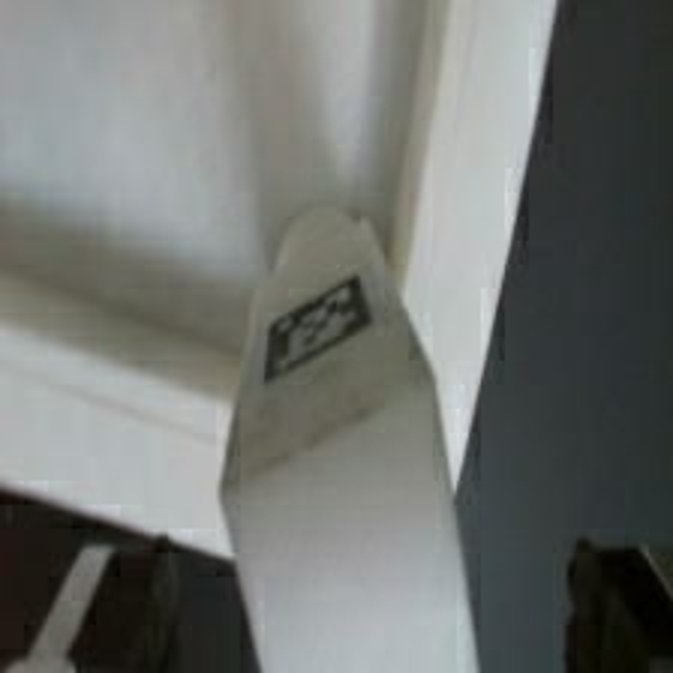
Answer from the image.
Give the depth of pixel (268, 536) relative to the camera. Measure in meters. Depth: 0.068 m.
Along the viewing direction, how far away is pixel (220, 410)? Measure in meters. It's roughly 0.134 m from the lens.
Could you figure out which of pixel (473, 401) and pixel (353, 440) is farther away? Pixel (473, 401) sits farther back.
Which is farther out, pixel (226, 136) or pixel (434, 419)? pixel (226, 136)
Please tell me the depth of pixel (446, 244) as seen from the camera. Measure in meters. Roughly 0.131 m.
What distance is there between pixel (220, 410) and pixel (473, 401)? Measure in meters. They're about 0.073 m apart.
